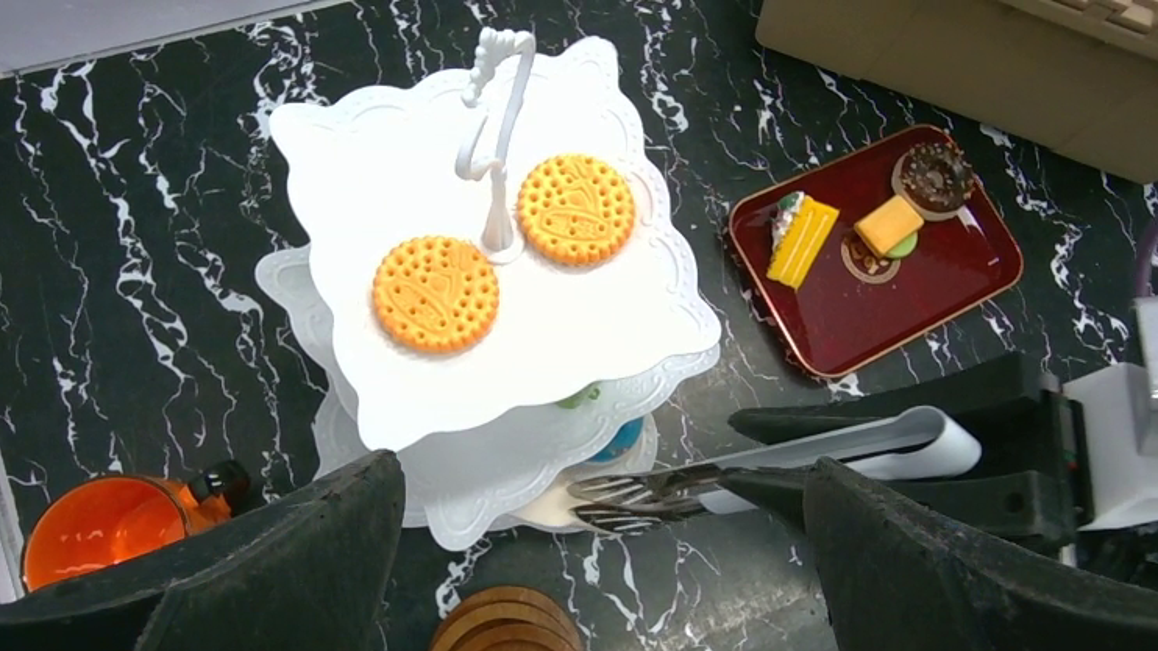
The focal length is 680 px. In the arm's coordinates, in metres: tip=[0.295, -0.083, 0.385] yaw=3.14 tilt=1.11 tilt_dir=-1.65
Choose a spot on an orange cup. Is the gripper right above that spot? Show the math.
Orange cup: pixel (120, 515)
Going straight down, the gripper lands at: (532, 510)
Gap right in the image: about -0.263 m
Gap up in the image: about -0.006 m
Image right, in the arm's axes = (cos(yaw), sin(yaw)) = (cos(3.14), sin(3.14)) = (-1.000, 0.002)
Image up, in the arm's axes = (-sin(yaw), cos(yaw)) = (-0.002, -1.000)
Move = gap right * image right + gap up * image up = -0.263 * (-1.000, 0.002) + (-0.006) * (-0.002, -1.000) = (0.263, 0.005) m
New position = tip + move = (0.295, -0.083) + (0.263, 0.005) = (0.558, -0.078) m
Length of the move = sqrt(0.263^2 + 0.005^2) = 0.263 m
Lined up (within 0.02 m)? 0.263 >= 0.02, so no
